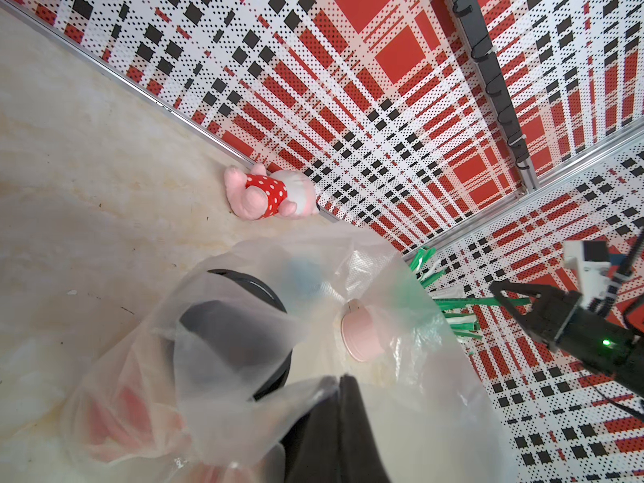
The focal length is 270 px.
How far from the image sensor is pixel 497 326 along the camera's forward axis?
0.717m

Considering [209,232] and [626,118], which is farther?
[626,118]

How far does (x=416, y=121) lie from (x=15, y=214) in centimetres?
63.1

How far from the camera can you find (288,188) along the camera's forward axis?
502mm

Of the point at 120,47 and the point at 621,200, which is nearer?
the point at 120,47

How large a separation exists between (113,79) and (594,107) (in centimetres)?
95.5

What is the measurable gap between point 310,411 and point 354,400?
0.013 metres

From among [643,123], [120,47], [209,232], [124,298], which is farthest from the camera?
[643,123]

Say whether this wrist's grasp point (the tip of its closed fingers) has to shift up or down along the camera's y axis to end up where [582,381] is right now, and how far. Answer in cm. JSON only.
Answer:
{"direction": "down", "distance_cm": 24.0}

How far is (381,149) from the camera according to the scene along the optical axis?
2.121 feet

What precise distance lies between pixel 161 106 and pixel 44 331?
0.370 m

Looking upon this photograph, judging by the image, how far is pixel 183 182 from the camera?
0.424 meters

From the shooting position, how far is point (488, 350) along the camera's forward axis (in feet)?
2.354

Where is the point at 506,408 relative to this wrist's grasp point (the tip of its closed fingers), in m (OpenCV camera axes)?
(0.453, 0.336, 0.553)

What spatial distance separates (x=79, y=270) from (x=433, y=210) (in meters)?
0.805

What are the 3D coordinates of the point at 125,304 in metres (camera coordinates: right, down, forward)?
(-0.203, 0.061, 0.294)

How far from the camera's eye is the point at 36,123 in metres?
0.315

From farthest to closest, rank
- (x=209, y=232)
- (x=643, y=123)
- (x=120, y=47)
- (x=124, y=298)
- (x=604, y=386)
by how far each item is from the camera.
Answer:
(x=643, y=123) > (x=604, y=386) > (x=120, y=47) > (x=209, y=232) > (x=124, y=298)

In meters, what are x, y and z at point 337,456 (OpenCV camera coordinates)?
(0.004, 0.047, 0.064)

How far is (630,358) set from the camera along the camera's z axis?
0.904ft

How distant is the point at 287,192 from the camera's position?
1.636ft

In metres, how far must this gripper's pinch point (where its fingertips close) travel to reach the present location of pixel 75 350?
0.274

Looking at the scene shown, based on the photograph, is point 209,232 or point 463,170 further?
point 463,170

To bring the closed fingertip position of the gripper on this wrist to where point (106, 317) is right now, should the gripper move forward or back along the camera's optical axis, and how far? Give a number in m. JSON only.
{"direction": "forward", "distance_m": 0.183}

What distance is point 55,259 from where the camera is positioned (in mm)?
271

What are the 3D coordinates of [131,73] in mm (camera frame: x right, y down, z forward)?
(-321, -266, 475)

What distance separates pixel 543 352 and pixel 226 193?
2.597ft
